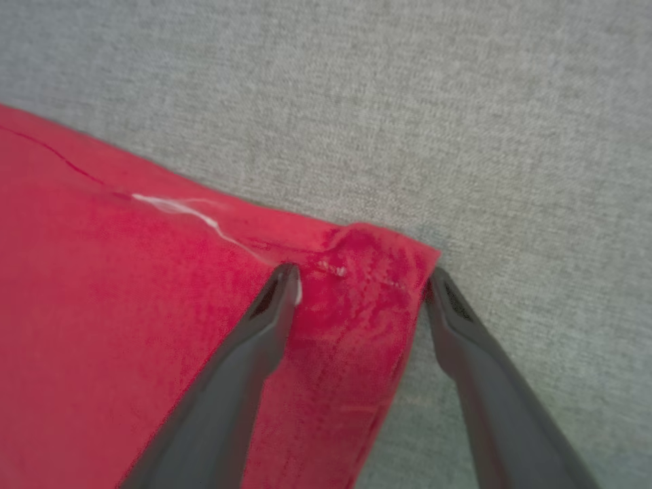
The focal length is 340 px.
Pixel (37, 77) lies at roughly 120 mm from the camera.
Taking depth into account, pixel (585, 316) and pixel (37, 77) are 195 mm apart.
The estimated depth of pixel (100, 337) from the camera is 120 mm.
Along the camera's viewing axis, pixel (339, 155) is 99 mm out.
Judging by eye, pixel (183, 26) is 107 mm from the camera.
